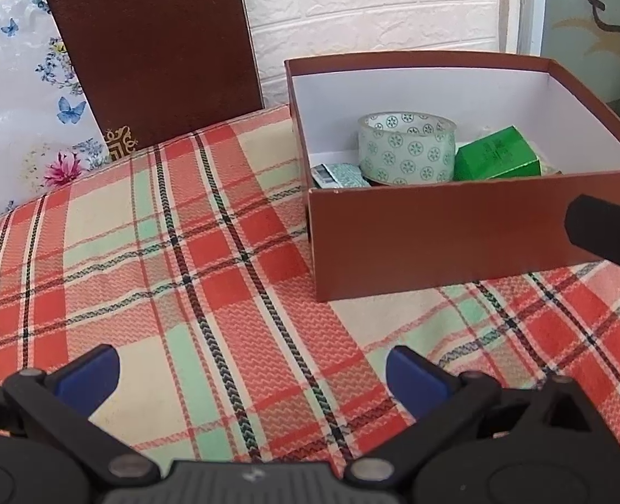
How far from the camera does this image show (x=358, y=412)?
23.1 centimetres

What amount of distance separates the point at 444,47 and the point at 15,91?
24.28 inches

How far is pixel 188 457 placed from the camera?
0.701 feet

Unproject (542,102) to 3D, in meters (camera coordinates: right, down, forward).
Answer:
(0.253, -0.155, 0.366)

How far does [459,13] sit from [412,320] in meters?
0.544

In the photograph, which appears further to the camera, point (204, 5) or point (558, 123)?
point (204, 5)

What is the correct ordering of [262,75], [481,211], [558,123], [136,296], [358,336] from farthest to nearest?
[262,75]
[558,123]
[136,296]
[358,336]
[481,211]

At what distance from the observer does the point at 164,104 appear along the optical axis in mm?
438

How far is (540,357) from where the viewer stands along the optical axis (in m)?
0.239

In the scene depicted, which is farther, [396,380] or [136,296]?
[136,296]

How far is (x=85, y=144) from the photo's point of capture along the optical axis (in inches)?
16.55

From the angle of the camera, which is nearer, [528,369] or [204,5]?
[528,369]

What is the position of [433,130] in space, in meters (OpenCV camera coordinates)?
(0.117, -0.111, 0.358)

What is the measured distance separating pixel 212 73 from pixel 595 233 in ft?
1.438

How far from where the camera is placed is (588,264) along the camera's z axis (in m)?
0.294

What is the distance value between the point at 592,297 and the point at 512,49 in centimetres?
56.2

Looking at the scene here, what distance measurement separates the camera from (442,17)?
549 mm

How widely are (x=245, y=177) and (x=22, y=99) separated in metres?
0.271

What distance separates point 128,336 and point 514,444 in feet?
0.898

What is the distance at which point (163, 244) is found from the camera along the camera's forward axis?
0.339 m

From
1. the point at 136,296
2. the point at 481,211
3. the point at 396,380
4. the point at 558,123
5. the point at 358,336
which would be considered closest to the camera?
the point at 396,380

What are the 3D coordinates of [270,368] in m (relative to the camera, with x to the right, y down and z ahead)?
(-0.024, 0.074, 0.255)

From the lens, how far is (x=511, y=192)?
0.219 meters
